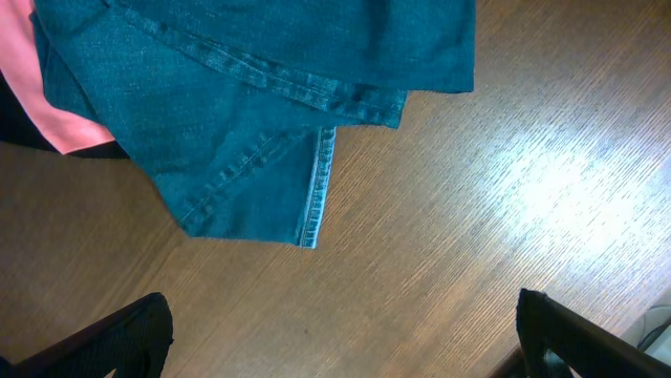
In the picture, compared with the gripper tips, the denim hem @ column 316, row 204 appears higher.
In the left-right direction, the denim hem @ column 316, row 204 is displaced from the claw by 0.6 inches left.
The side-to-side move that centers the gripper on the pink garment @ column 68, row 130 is 7.3 inches left.
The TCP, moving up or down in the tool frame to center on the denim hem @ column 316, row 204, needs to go 2.4 inches down.
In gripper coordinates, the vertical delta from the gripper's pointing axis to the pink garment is 0.4 inches up.
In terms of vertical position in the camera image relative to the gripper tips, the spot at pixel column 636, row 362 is further down.
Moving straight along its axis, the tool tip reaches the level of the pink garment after 6.2 inches.
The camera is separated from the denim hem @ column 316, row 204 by 11.3 inches.
